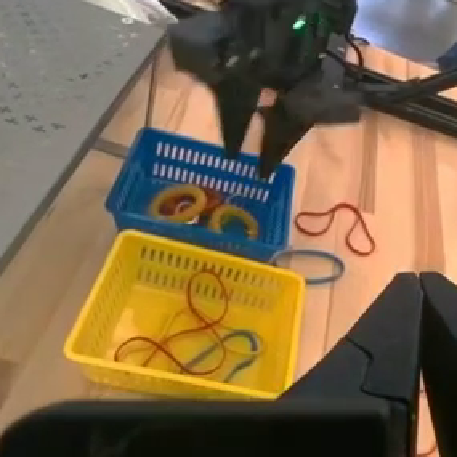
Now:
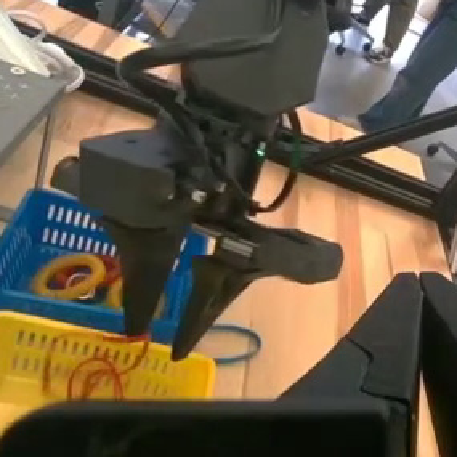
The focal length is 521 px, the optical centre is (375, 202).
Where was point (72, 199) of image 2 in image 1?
[175, 135]
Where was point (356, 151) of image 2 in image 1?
[433, 89]
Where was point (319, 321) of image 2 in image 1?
[396, 255]
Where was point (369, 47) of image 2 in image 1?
out of view
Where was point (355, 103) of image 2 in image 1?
[434, 44]
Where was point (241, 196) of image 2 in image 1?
moved
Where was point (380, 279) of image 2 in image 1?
[456, 213]
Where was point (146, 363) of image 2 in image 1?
[245, 278]
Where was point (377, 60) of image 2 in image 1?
out of view
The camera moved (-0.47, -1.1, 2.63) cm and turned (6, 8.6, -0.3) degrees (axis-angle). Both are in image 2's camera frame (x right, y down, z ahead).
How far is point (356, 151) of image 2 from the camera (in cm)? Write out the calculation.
Match in image 1: (433, 89)
Lens distortion: small
With the camera's turn undone = (433, 89) rotated by (-6, -8.6, 0.3) degrees = (355, 146)
Parallax in y = 146 - 151 = -5 px, too small to triangulate
Estimated depth: about 74.5 cm
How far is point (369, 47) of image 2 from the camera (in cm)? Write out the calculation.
Match in image 1: out of view, so can't triangulate
Estimated depth: about 361.6 cm
